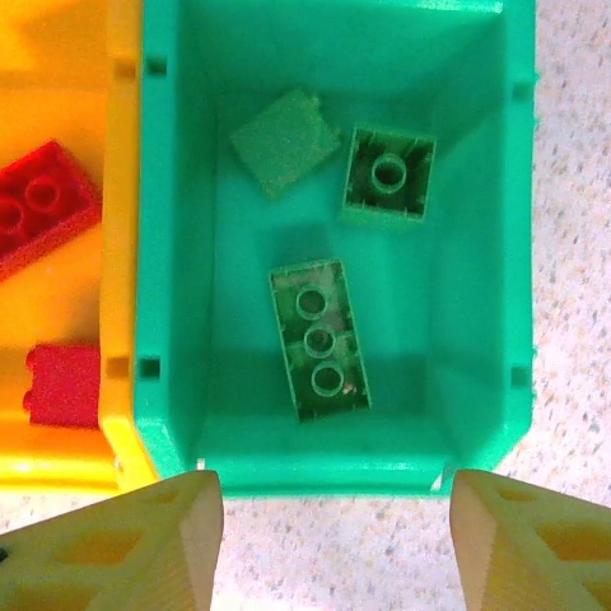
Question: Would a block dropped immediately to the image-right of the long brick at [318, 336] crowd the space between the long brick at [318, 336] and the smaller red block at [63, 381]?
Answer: No.

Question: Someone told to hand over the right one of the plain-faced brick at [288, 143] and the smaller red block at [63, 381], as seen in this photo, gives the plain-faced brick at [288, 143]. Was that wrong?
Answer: No.

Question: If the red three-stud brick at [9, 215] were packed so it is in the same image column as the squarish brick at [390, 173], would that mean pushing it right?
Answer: Yes.

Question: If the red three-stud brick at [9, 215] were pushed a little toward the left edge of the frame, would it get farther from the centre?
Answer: Yes.

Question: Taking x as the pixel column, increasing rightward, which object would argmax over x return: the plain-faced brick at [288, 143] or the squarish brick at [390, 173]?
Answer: The squarish brick.

